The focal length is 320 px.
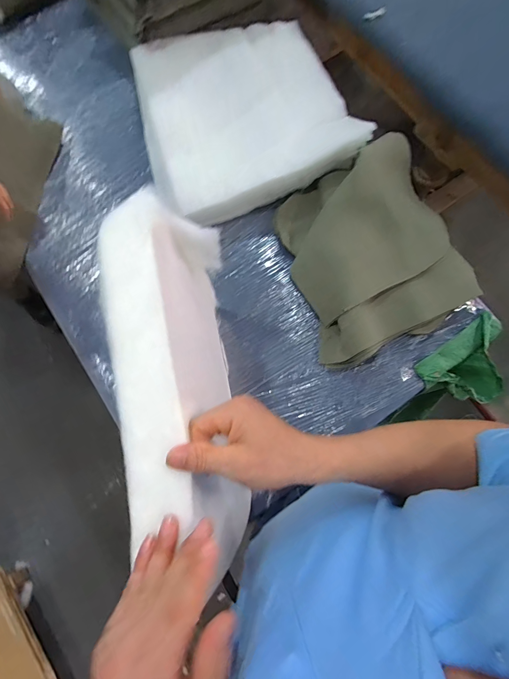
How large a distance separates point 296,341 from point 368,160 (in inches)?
17.67

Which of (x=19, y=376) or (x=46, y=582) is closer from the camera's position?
(x=46, y=582)

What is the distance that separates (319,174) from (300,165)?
6.0cm

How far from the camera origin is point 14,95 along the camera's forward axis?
2.786 feet

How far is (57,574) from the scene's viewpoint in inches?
49.03

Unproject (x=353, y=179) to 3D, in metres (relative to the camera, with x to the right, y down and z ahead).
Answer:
(0.232, -0.373, 0.740)

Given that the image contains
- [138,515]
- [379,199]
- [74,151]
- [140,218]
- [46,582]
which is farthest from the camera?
[46,582]

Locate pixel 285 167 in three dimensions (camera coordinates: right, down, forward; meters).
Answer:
(0.075, -0.411, 0.758)

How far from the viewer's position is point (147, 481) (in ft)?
0.94

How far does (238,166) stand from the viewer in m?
0.75

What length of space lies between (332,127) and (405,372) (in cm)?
61.0

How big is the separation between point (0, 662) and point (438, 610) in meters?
1.64

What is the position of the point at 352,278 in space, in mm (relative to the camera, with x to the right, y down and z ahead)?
(237, -147, 763)

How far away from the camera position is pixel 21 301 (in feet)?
4.50

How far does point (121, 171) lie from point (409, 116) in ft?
2.71

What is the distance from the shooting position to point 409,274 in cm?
73.0

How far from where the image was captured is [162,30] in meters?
0.85

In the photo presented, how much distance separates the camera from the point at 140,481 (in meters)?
0.29

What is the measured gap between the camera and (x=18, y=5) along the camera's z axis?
956mm

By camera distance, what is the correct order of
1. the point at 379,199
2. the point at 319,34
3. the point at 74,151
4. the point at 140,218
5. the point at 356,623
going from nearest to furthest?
1. the point at 356,623
2. the point at 140,218
3. the point at 379,199
4. the point at 74,151
5. the point at 319,34

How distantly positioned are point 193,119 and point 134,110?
252 mm

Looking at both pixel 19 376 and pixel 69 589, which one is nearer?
pixel 69 589

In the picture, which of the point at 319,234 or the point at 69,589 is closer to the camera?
the point at 319,234
